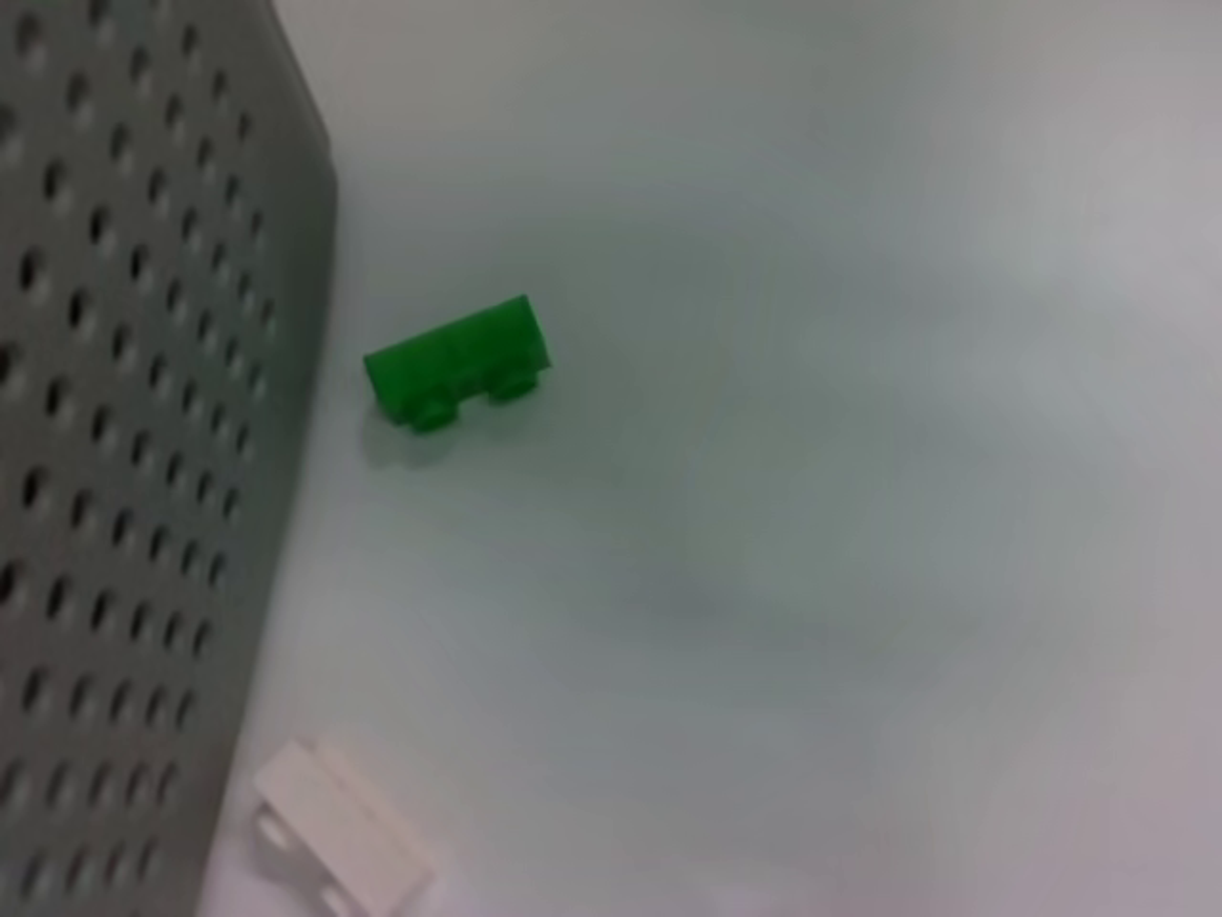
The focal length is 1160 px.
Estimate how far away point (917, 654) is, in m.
0.203
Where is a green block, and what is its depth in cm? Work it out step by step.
Position in the image: (461, 362)
Opposite edges: (376, 403), (543, 337)
Size in the image = √((543 - 376)² + (403 - 337)²) = 180 px
True size ≈ 3.2 cm
Distance = focal length · true size / size in the image = 1160 · 3.2 / 180 = 20.6 cm
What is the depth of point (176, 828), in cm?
17.1
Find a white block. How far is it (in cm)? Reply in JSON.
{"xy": [346, 853], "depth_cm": 18.7}
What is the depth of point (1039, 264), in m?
0.220
